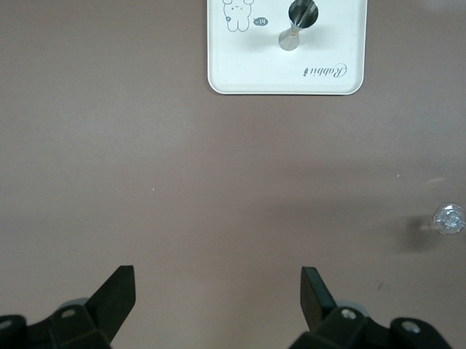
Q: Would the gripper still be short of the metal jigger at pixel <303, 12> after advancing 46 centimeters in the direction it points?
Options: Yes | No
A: No
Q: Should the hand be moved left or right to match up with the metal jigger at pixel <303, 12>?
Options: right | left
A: right
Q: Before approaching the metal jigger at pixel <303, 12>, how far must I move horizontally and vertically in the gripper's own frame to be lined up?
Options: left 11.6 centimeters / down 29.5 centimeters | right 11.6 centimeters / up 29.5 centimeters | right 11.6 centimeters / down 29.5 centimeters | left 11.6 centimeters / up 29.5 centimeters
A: right 11.6 centimeters / up 29.5 centimeters
